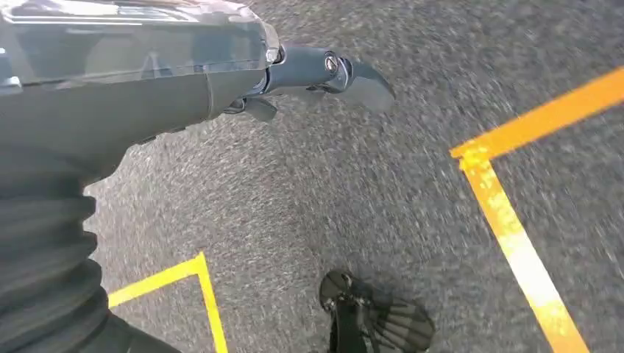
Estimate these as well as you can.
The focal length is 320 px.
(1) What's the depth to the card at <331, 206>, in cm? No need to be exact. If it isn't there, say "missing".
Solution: missing
(2) From this vantage point, how far off is the grey floor at <353, 206>, in cm? No need to be exact. If it isn't there, say "missing".
Solution: 29 centimetres.
